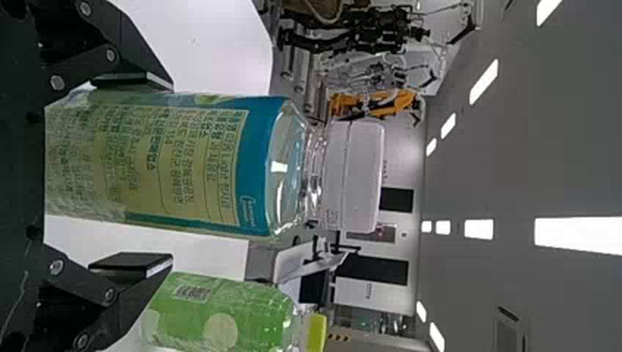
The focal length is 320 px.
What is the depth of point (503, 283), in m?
3.911
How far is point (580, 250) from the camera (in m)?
2.643
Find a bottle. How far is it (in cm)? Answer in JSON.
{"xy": [192, 163], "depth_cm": 10.2}
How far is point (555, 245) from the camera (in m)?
2.964
